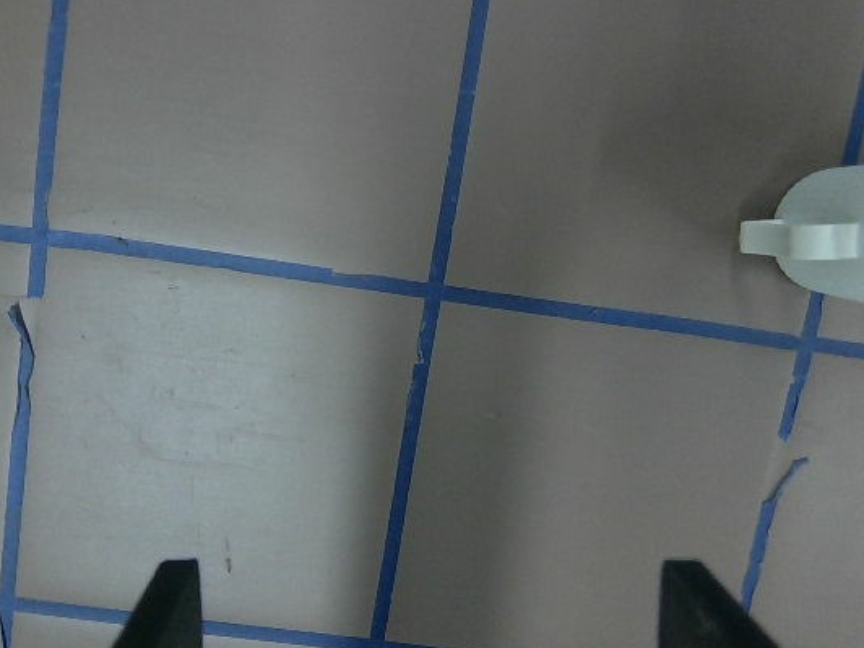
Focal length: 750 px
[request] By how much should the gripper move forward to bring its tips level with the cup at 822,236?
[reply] 23.2 cm
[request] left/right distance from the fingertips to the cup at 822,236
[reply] Right 22.1 cm
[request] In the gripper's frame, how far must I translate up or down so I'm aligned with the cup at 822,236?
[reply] Up 7.0 cm
